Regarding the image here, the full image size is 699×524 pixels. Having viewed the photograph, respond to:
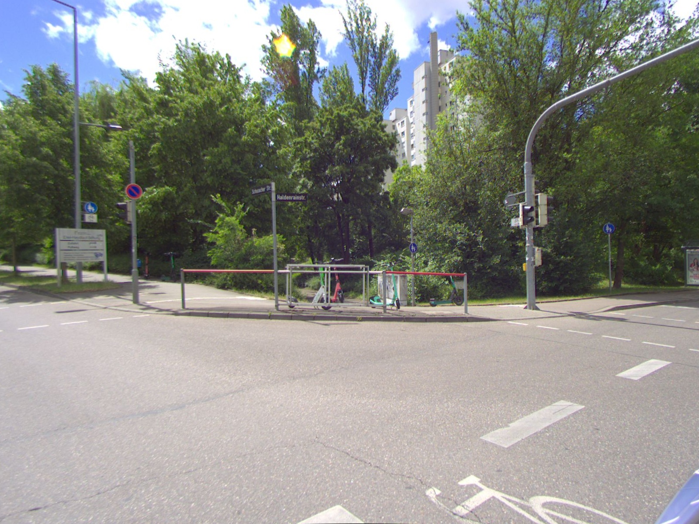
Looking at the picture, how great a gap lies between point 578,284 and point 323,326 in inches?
527

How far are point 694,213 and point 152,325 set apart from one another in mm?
22496

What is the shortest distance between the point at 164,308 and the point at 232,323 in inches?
119

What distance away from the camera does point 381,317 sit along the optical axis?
9704 mm

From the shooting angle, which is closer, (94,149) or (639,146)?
(94,149)

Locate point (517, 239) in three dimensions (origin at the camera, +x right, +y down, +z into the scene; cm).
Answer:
(750, -96, 1913)

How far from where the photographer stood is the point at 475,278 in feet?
64.3

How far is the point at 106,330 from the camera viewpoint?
8274mm

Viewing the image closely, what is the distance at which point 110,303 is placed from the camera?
1215cm

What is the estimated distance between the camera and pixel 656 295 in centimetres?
1601

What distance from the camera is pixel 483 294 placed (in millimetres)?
18762

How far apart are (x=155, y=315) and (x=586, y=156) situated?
16190mm

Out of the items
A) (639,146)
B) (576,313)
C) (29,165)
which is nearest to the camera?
(576,313)

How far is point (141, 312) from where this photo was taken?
35.5ft

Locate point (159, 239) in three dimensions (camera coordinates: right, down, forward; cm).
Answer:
(-992, -113, 2296)

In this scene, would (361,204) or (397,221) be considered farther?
(397,221)

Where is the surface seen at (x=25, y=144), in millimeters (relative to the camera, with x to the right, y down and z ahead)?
(-11258, -3937, 15350)

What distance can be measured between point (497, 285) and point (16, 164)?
750 inches

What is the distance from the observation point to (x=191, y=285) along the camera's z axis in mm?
17630

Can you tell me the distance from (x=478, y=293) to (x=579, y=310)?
7183 mm

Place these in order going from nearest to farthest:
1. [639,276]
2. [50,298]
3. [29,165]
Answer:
1. [50,298]
2. [29,165]
3. [639,276]

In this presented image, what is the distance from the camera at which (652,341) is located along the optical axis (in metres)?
7.46
